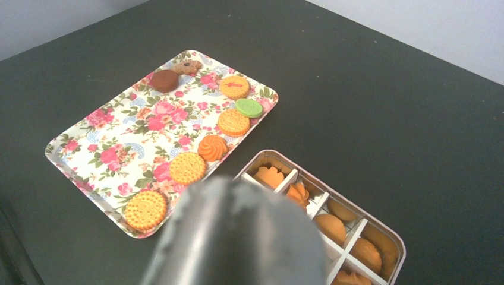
(1) After a top-bottom mirror of this image, would the part of the flower-patterned tray at <112, 154> sit in the left or right half?
Solution: Left.
(2) Measured horizontally, which side edge of the photo is a shorter distance from the flower-patterned tray at <112, 154>: right or left?
Solution: Left.
